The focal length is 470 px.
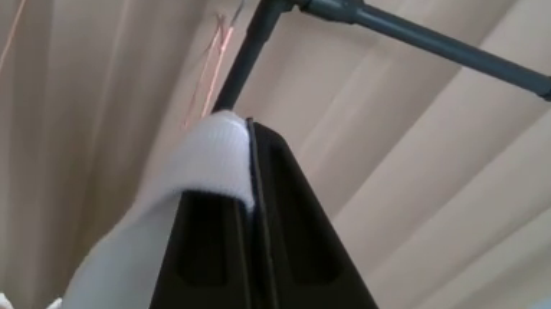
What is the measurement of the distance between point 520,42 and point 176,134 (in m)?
0.516

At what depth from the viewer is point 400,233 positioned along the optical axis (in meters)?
1.022

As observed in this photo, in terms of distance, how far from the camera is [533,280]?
1168 mm

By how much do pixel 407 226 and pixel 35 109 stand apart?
751 mm

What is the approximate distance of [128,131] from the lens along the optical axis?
799 millimetres

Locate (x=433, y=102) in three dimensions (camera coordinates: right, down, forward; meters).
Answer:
(0.239, -0.080, 0.766)

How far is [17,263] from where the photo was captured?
100.3cm

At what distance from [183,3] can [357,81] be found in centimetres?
28.7

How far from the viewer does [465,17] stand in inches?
27.23

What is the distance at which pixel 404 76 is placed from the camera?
0.752 m

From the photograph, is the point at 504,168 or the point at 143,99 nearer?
the point at 143,99

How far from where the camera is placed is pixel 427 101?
0.767 m

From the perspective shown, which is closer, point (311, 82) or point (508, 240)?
point (311, 82)

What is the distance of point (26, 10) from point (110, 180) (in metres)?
0.371

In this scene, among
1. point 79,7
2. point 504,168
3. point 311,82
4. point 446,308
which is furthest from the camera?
point 446,308

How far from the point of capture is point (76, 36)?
652mm

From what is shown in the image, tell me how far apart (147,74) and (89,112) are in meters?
0.156

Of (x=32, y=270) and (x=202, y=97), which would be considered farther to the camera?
(x=32, y=270)

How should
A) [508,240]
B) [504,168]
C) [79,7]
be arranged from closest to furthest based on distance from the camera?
[79,7] < [504,168] < [508,240]

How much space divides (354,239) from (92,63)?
63.4 centimetres

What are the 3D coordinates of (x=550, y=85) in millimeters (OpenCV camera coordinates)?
(259, -66, 489)

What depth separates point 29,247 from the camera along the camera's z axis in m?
0.930

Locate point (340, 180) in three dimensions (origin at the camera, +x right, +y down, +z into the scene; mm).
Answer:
(116, 48, 898)
